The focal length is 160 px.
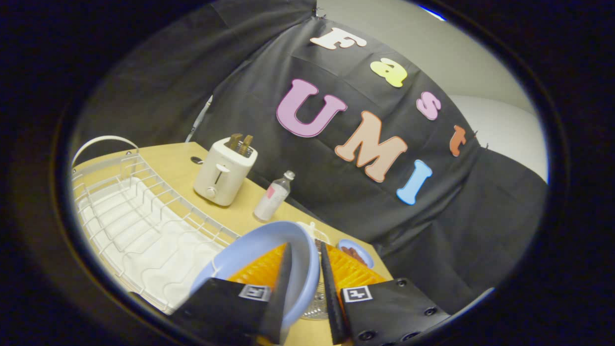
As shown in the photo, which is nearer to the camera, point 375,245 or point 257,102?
point 257,102

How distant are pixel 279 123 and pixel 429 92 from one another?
1.00 metres

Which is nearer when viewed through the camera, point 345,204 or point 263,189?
point 263,189

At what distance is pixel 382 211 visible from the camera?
85.0 cm

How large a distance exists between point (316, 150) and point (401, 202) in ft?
2.03

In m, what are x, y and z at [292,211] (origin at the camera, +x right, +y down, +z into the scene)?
(-0.067, 0.191, 0.686)

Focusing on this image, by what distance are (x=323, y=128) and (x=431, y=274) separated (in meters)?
1.27

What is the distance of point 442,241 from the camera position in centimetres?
71.4

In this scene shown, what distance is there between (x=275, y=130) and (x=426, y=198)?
40.04 inches

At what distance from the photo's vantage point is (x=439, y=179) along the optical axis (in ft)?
2.68

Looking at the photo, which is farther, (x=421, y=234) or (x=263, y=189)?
(x=421, y=234)

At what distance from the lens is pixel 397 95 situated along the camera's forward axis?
733mm

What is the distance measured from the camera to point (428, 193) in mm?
832

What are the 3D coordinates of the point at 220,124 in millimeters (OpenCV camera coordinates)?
(-472, -307, 763)

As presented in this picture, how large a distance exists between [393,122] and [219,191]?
881mm

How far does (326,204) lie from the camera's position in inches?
33.17

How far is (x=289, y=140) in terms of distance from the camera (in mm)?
783

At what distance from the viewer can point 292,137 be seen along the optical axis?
30.75 inches

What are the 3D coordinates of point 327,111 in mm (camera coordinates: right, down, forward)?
(95, -356, 757)

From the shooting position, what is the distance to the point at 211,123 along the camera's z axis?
29.90 inches

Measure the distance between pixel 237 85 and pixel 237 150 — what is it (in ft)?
1.92
